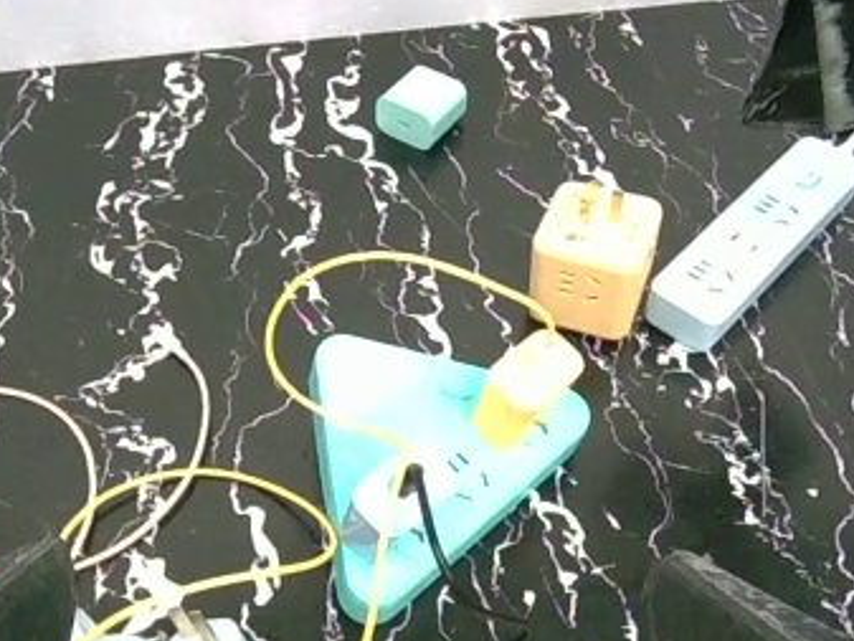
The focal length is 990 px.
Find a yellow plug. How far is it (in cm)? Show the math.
Pixel: (525, 381)
Edge pixels: (482, 432), (562, 340)
Apparent span = √((562 − 482)² + (432 − 340)²) = 122 px
Real span ≈ 5.5 cm
Depth = focal length × real span ÷ apparent span = 990 × 5.5 ÷ 122 = 44.6 cm
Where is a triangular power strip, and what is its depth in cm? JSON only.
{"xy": [409, 393], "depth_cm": 46.6}
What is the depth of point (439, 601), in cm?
45.3
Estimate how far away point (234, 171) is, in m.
0.619
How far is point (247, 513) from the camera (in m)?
0.480
